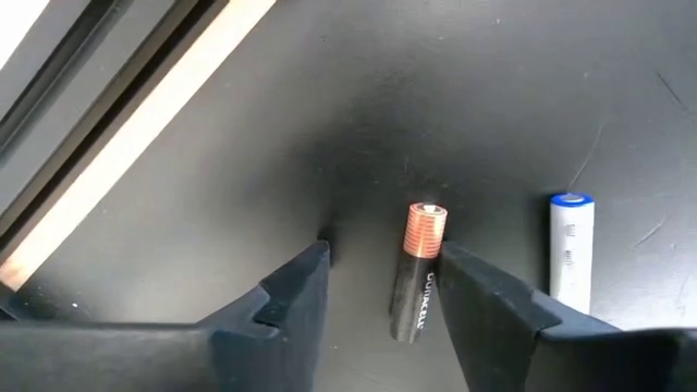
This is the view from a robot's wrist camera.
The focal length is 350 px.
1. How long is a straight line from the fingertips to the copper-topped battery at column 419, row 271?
About 1.3cm from the copper-topped battery at column 419, row 271.
